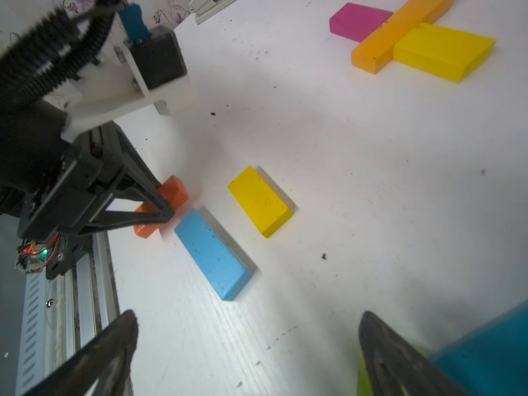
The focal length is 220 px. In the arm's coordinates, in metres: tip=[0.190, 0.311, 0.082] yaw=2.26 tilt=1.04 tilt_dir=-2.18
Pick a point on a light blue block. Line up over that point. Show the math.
Light blue block: at (226, 274)
Spot straight below the gripper: (288, 327)
Gap right in the picture ~ -0.042 m
Gap up in the picture ~ 0.034 m
Picture right, in the arm's axes = (cos(yaw), sin(yaw)) = (cos(2.26), sin(2.26)) = (-0.636, 0.772)
Picture up, in the arm's axes = (-sin(yaw), cos(yaw)) = (-0.772, -0.636)
Move = gap right * picture right + gap up * picture up = -0.042 * (-0.636, 0.772) + 0.034 * (-0.772, -0.636) = (0.000, -0.054) m
Goal = tip + move = (0.190, 0.311) + (0.000, -0.054) = (0.190, 0.257) m
Length of the move = sqrt(0.000**2 + (-0.054)**2) = 0.054 m
Lined up before moving (within 0.02 m)? 0.054 >= 0.02, so no
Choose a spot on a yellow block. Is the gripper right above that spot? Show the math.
Yellow block: at (268, 212)
Spot straight below the gripper: (288, 327)
Gap right in the picture ~ -0.005 m
Gap up in the picture ~ 0.077 m
Picture right, in the arm's axes = (cos(yaw), sin(yaw)) = (cos(2.26), sin(2.26)) = (-0.636, 0.772)
Picture up, in the arm's axes = (-sin(yaw), cos(yaw)) = (-0.772, -0.636)
Move = gap right * picture right + gap up * picture up = -0.005 * (-0.636, 0.772) + 0.077 * (-0.772, -0.636) = (-0.056, -0.053) m
Goal = tip + move = (0.190, 0.311) + (-0.056, -0.053) = (0.134, 0.258) m
Length of the move = sqrt((-0.056)**2 + (-0.053)**2) = 0.077 m
Lined up (within 0.02 m)? 0.077 >= 0.02, so no
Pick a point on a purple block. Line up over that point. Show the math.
Purple block: at (354, 22)
Spot straight below the gripper: (288, 327)
Gap right in the picture ~ 0.100 m
Gap up in the picture ~ 0.265 m
Picture right, in the arm's axes = (cos(yaw), sin(yaw)) = (cos(2.26), sin(2.26)) = (-0.636, 0.772)
Picture up, in the arm's axes = (-sin(yaw), cos(yaw)) = (-0.772, -0.636)
Move = gap right * picture right + gap up * picture up = 0.100 * (-0.636, 0.772) + 0.265 * (-0.772, -0.636) = (-0.268, -0.091) m
Goal = tip + move = (0.190, 0.311) + (-0.268, -0.091) = (-0.078, 0.220) m
Length of the move = sqrt((-0.268)**2 + (-0.091)**2) = 0.283 m
Lined up before moving (within 0.02 m)? 0.283 >= 0.02, so no
